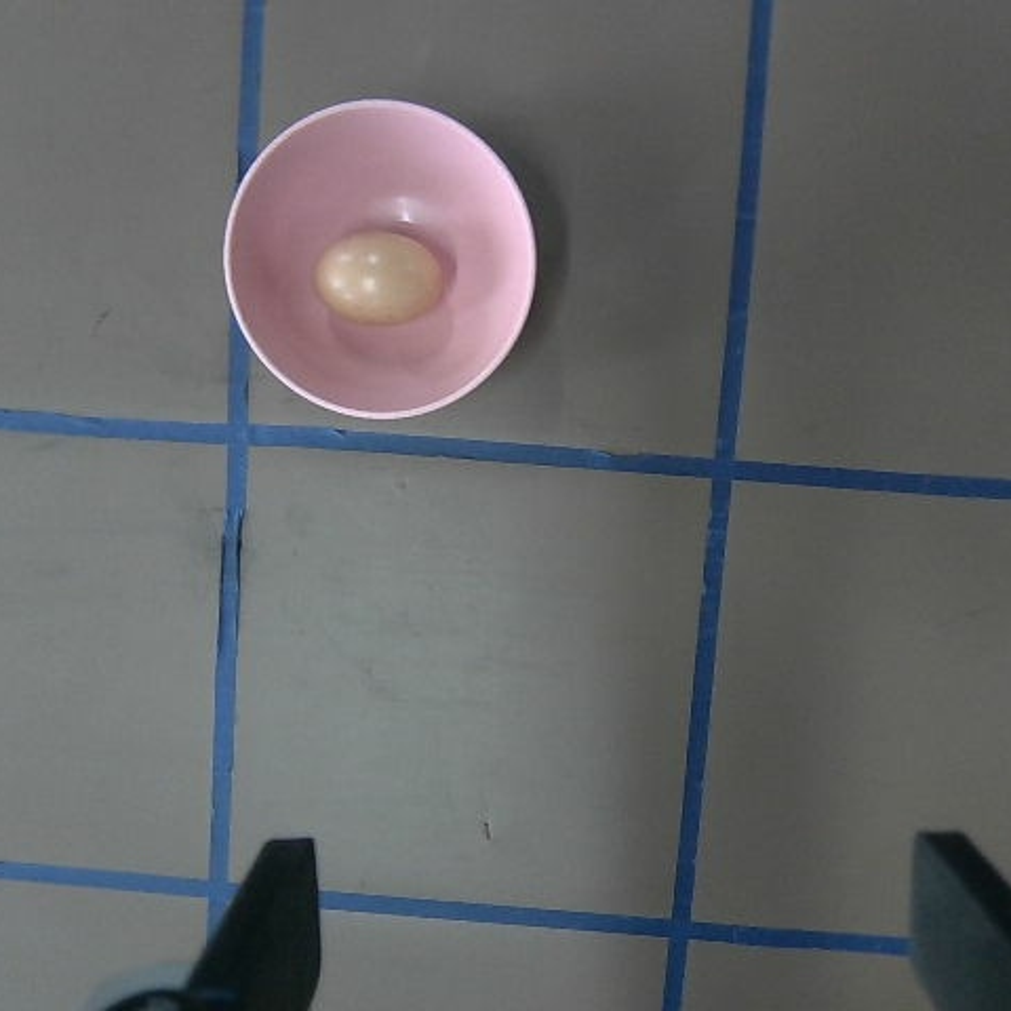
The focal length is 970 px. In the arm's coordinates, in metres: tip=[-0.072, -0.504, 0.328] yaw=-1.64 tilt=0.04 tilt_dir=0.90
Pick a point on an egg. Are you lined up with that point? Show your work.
Egg: at (380, 276)
Going straight down, the gripper lands at: (578, 568)
Offset right in the image: about -0.089 m
Offset up in the image: about 0.139 m
Image right, in the arm's axes = (cos(yaw), sin(yaw)) = (cos(-1.64), sin(-1.64)) = (-0.069, -0.998)
Image up, in the arm's axes = (-sin(yaw), cos(yaw)) = (0.998, -0.069)
Move = offset right * image right + offset up * image up = -0.089 * (-0.069, -0.998) + 0.139 * (0.998, -0.069) = (0.145, 0.079) m
Goal = tip + move = (-0.072, -0.504) + (0.145, 0.079) = (0.073, -0.425) m
Length of the move = sqrt(0.145^2 + 0.079^2) = 0.165 m
Lined up (within 0.02 m)? 0.165 >= 0.02, so no
